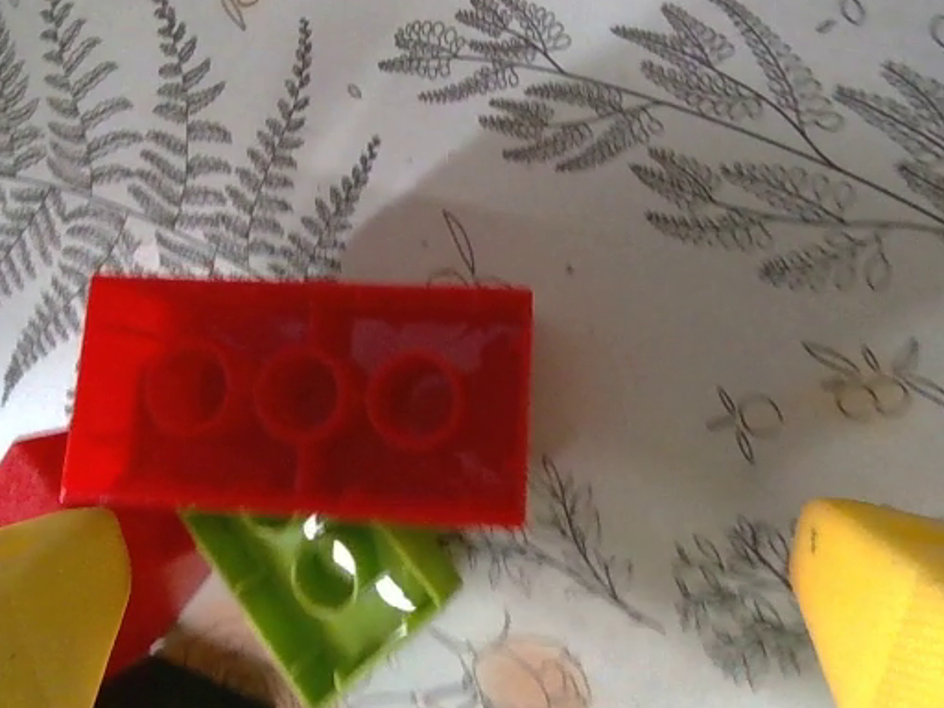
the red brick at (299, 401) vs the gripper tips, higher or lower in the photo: higher
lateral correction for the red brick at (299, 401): left
